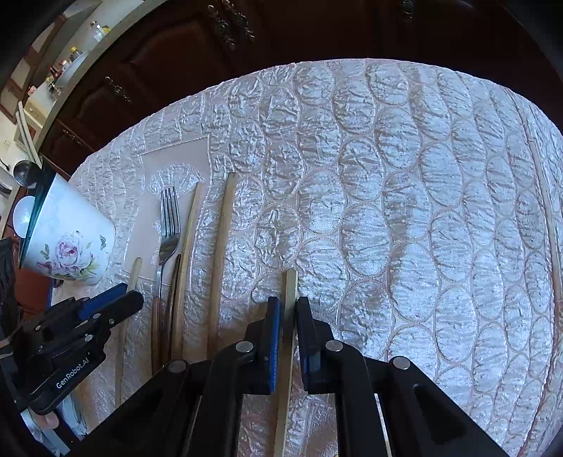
Please give distance of point x=305, y=99 from point x=219, y=73. (in centimeters) Round it. Just the number.
Answer:
52
How much distance lies between point x=261, y=205 and point x=342, y=141, point to point? (in centimeters) Round it. Just the number.
Answer:
7
what's the gap in depth from point x=304, y=425 to point x=305, y=99
(in centimeters) Round it. Just the number.
Answer:
4
